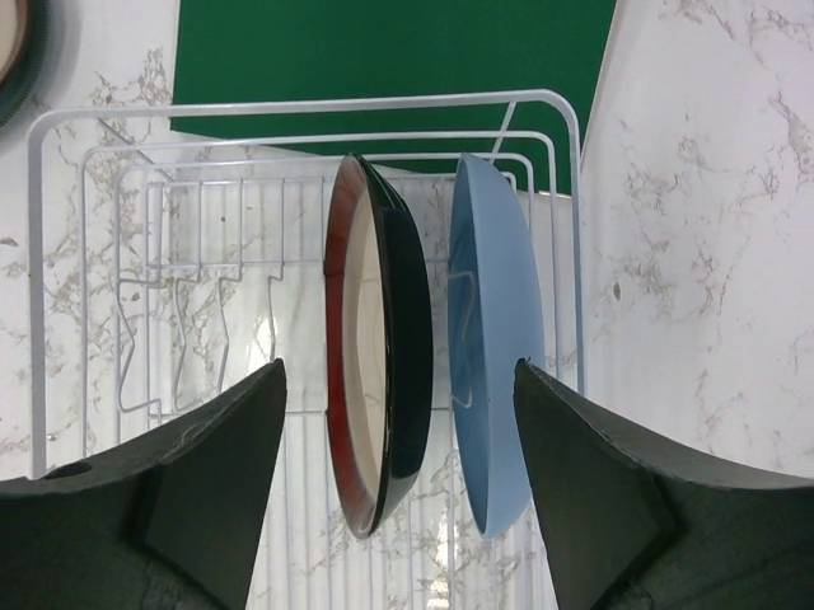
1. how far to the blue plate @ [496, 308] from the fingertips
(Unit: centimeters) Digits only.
5.6
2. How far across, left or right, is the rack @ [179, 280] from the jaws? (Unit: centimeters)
left 17.2
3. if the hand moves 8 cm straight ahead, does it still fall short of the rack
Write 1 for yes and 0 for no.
1
